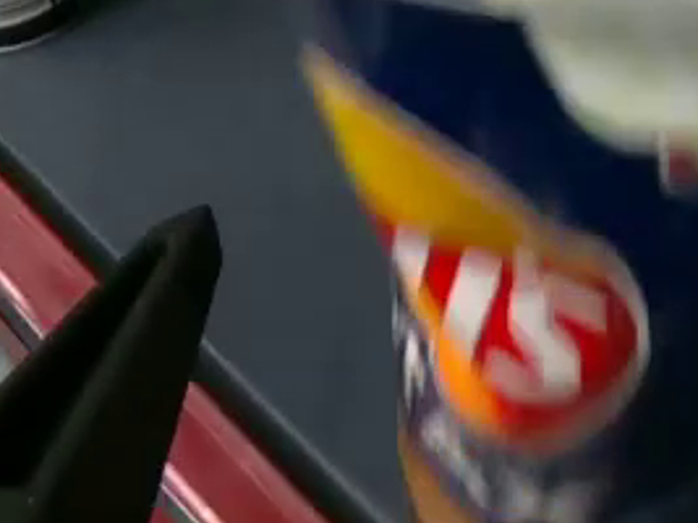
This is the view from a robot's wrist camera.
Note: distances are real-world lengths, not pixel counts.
The point at <184, 134> is how far from the point at <45, 252>?
Answer:
0.063 metres
How far away from the viewer does the point at <236, 132> sit?
Answer:
0.320 metres
Which lies at a shorter distance from the camera: the point at <45, 252> or the point at <58, 516>?
Answer:
the point at <58, 516>
Please compute the straight-line distance between the point at <108, 346> and the point at <103, 37>.
Answer:
0.286 metres
